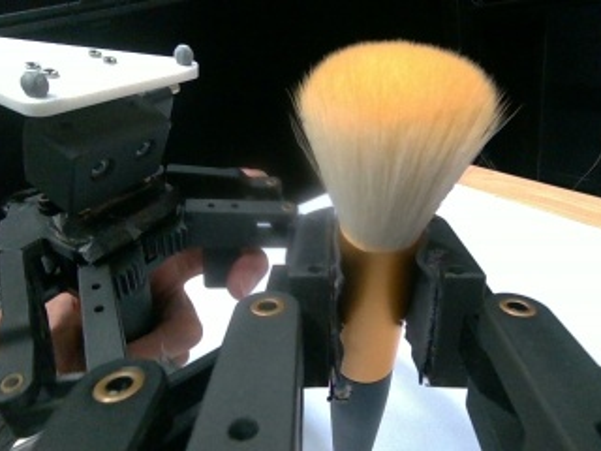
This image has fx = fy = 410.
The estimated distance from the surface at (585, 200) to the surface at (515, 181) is 97 mm.
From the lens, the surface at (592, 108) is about 1223 mm away.
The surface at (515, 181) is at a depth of 547 mm.
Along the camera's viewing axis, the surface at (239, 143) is 1032 mm out.
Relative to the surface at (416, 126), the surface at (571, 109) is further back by 1190 mm.
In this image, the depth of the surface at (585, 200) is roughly 465 mm.
